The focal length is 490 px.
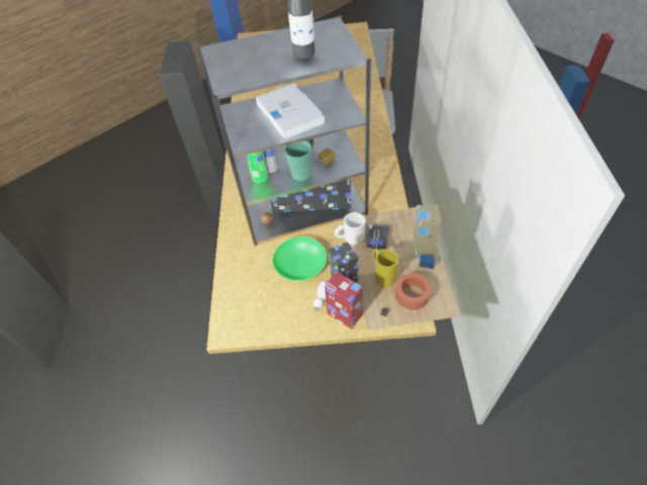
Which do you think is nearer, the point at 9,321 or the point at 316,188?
the point at 316,188

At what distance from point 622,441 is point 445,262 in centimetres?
111.0

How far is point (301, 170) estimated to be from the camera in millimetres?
1564

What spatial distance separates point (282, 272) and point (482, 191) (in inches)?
33.23

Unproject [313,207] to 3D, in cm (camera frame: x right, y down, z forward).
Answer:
(-3.5, -12.8, 178.6)

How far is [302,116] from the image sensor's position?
1.448 m

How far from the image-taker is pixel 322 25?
4.666 feet

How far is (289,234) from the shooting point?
5.734 feet

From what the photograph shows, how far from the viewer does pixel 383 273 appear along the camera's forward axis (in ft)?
5.014

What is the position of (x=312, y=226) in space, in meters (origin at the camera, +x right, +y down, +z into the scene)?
(-0.038, -0.057, 1.753)

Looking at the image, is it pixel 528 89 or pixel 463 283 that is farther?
pixel 463 283

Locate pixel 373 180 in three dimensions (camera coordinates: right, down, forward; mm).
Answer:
(195, -243, 1894)

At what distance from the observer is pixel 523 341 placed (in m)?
1.591

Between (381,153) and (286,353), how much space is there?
1140 millimetres

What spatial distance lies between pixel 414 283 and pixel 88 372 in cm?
183.4

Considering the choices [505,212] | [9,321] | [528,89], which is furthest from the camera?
[9,321]

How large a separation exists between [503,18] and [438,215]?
65.8cm

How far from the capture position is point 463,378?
234.8cm

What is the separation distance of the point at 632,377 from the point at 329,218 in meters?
1.703

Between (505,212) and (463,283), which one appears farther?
(463,283)

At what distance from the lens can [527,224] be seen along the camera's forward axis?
1.482 m

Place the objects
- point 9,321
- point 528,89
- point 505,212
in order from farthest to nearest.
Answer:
1. point 9,321
2. point 505,212
3. point 528,89

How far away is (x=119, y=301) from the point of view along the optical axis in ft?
8.984
